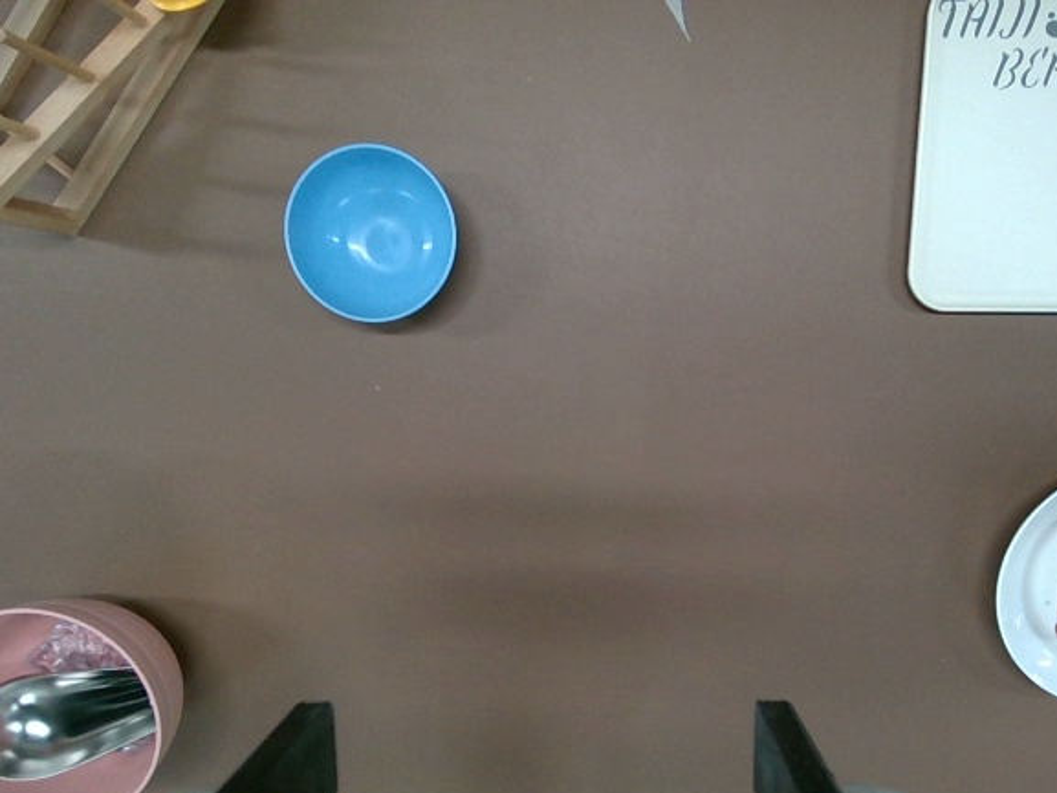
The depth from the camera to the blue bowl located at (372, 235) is 58.7 cm.
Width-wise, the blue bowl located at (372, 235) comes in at 13.3 cm.
